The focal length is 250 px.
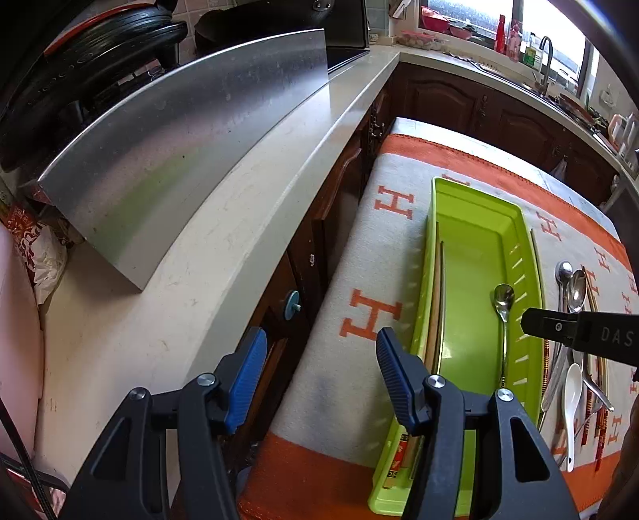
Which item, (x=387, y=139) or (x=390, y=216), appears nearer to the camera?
(x=390, y=216)

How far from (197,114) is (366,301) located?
0.637ft

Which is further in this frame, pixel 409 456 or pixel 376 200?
pixel 376 200

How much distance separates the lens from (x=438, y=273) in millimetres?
214

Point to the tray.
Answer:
[435, 225]

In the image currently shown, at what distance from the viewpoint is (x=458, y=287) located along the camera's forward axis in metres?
0.21

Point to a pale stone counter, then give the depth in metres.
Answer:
[192,256], 0.126 metres

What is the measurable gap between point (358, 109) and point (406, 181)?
0.366 ft

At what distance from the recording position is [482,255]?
0.743ft

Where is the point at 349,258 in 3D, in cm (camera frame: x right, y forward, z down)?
(3.0, 23.6, -1.2)

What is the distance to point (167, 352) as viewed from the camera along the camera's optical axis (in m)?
0.10

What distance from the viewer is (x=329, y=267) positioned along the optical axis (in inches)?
15.93

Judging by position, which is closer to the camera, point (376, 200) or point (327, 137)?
point (327, 137)

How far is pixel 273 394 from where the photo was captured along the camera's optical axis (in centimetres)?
29.7

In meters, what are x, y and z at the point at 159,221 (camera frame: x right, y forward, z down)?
(-0.089, 0.116, -0.028)

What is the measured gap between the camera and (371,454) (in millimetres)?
144

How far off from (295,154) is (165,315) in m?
0.14

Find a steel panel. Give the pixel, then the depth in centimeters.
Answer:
(179, 139), 11.0 centimeters

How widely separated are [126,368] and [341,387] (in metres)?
0.15

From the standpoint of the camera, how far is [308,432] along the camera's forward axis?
0.513ft
